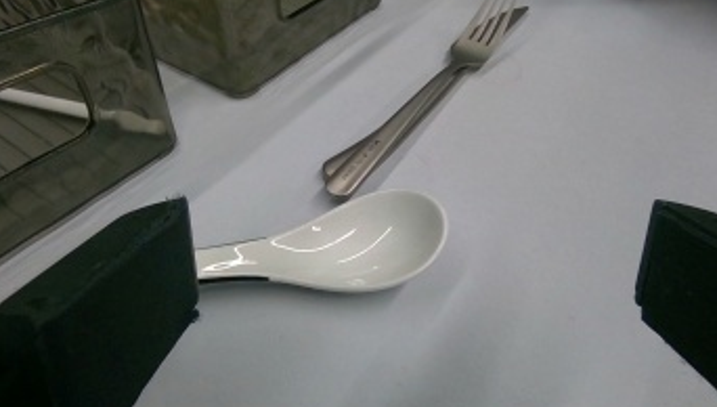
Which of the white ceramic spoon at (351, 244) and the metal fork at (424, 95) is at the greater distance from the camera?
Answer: metal fork
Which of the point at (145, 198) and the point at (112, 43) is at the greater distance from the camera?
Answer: point at (145, 198)
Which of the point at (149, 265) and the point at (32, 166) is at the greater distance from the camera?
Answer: point at (32, 166)
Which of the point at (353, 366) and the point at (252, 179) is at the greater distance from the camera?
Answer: point at (252, 179)
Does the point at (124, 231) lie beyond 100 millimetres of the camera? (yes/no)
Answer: No
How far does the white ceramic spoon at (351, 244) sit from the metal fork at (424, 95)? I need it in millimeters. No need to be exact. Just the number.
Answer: 107
